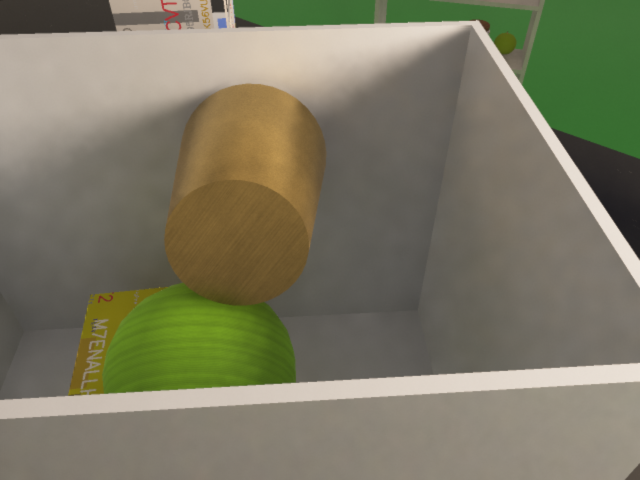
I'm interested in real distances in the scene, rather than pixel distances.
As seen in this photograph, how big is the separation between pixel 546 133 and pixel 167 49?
0.176 m

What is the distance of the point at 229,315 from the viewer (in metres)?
0.219

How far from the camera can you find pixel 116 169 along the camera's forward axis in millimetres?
310

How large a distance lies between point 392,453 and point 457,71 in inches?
8.10

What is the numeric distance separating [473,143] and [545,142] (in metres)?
0.078

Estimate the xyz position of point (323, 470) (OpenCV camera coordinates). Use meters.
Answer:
(0.001, 0.061, 0.146)

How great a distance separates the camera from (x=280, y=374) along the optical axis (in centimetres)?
22.4

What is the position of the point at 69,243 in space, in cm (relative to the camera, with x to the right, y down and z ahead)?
(-15.8, 0.2, 34.7)

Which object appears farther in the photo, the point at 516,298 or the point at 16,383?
the point at 16,383

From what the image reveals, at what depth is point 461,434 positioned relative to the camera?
0.136 metres

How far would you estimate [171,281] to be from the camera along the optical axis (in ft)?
1.235

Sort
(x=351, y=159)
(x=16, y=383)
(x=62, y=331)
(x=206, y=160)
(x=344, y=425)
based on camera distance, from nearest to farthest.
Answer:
(x=344, y=425) → (x=206, y=160) → (x=351, y=159) → (x=16, y=383) → (x=62, y=331)

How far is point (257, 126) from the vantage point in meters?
0.235

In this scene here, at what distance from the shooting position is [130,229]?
0.342 m

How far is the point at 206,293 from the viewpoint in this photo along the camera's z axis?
0.714 ft

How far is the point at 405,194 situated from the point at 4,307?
11.08 inches

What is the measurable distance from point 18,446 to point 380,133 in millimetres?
232

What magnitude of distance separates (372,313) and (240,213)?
0.760 ft

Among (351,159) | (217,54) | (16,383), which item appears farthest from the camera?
(16,383)

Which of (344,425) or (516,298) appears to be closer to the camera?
(344,425)

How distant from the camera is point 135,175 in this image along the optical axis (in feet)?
1.030

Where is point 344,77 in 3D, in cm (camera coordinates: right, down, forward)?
(1.2, -8.3, 28.0)
